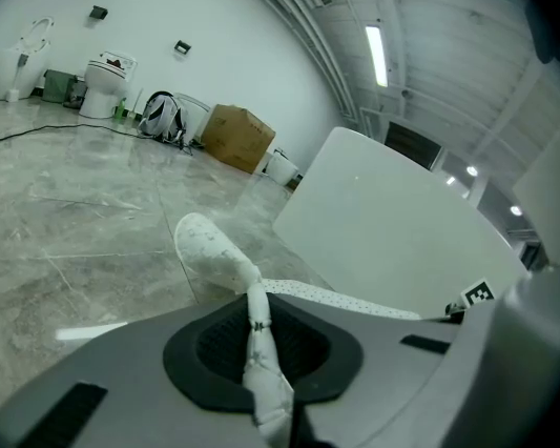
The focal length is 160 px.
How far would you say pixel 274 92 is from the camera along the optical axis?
7.408 feet

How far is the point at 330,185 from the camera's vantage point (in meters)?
0.643

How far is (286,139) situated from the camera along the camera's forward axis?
3.156 metres

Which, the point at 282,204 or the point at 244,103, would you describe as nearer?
the point at 282,204

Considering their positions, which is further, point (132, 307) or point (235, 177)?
point (235, 177)

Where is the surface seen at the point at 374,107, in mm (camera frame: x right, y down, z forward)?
(2437, -2829, 3161)

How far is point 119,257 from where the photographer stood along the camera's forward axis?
203 millimetres

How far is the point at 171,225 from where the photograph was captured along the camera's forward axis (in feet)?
1.216

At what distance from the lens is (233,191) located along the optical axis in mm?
944

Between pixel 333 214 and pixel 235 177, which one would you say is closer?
pixel 333 214

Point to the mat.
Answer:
(209, 252)

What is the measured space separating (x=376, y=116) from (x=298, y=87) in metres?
2.136

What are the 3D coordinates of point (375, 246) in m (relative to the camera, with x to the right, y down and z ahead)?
(0.351, 0.083, 0.546)

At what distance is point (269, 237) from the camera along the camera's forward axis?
686 mm

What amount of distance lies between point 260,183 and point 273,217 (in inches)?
37.74

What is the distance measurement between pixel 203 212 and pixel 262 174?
2592 mm

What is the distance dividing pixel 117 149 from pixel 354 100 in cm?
478.5

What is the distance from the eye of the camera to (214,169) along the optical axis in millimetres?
1184
